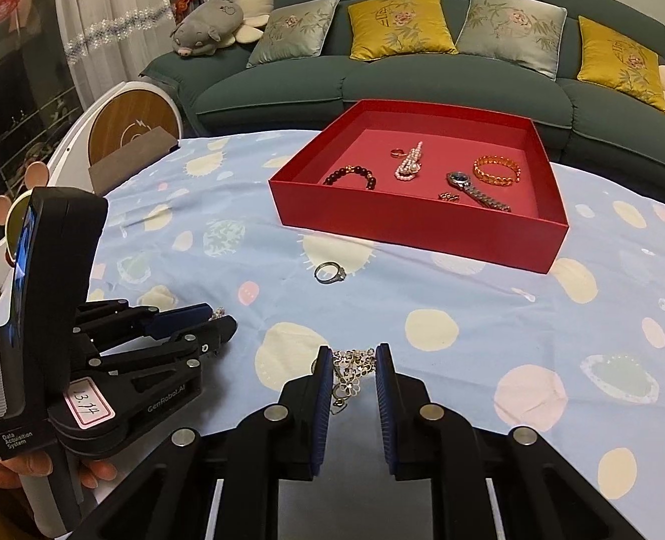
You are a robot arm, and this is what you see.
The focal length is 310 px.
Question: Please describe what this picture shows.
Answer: Two black grippers are positioned over a table with a light blue patterned cloth, where jewelry lies near and inside an open red box, with a dark green sofa in the background.

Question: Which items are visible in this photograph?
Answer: Visible items include a red box, bracelets, a watch, a ring, black grippers, a patterned tablecloth, a sofa and cushions.

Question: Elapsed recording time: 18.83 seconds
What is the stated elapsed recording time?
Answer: 18.83 seconds

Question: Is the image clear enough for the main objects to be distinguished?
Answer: Yes, the image is reasonably sharp and adequately lit.

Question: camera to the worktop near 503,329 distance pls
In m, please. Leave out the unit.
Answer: 0.174

